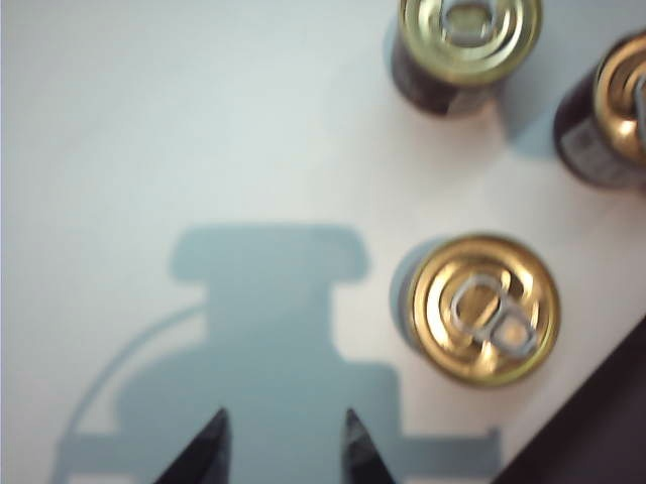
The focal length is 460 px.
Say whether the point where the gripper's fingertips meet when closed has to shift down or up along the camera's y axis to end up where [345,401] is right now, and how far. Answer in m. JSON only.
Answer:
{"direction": "down", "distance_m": 0.030}

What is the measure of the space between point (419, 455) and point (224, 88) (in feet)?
0.601

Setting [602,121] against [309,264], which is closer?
[602,121]

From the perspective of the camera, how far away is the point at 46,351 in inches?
7.96

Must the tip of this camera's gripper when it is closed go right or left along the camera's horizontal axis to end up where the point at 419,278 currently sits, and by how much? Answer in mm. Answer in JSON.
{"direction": "right", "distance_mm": 42}

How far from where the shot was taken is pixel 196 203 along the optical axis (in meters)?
0.207

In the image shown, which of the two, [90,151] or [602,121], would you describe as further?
[90,151]

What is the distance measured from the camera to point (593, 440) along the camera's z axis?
0.635 ft

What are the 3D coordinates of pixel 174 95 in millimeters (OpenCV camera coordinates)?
(-72, -68, 211)

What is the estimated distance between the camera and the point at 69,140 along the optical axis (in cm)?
21.0

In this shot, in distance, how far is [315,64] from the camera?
211 millimetres

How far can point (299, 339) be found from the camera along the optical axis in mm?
200

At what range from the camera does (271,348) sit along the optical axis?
0.200 meters

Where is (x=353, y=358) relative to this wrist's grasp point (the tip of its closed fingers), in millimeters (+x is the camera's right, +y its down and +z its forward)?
(19, 12, 104)

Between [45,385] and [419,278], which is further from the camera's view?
[45,385]

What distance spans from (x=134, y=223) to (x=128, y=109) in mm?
53

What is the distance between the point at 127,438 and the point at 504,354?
159 mm

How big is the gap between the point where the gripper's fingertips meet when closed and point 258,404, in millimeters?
110

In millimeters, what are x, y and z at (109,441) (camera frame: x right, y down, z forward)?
(-95, 85, 198)

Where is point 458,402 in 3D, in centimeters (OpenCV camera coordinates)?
(5.4, 6.8, 19.6)

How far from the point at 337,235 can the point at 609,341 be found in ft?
0.411

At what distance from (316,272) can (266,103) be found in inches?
3.18

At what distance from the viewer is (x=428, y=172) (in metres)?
0.206

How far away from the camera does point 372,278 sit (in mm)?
202

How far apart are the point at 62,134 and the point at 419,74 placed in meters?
0.161
